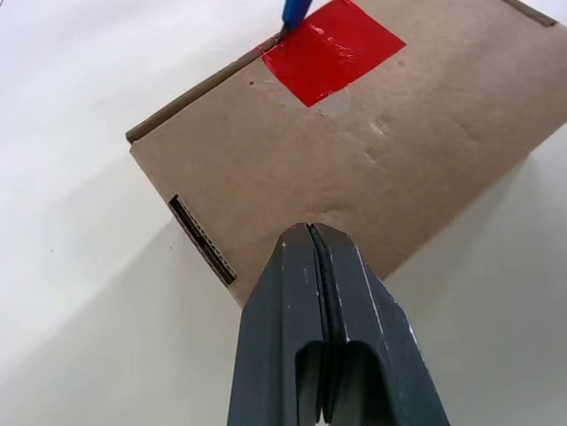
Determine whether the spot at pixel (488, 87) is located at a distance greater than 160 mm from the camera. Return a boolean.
False
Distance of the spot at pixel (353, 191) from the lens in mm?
105 mm.
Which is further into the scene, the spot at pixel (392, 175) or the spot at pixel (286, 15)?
The spot at pixel (286, 15).
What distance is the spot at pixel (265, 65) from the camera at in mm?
128 mm.
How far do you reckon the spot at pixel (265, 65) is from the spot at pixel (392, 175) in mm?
63 mm.
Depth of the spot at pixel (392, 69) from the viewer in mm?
122 mm.
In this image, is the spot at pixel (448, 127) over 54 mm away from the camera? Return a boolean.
True
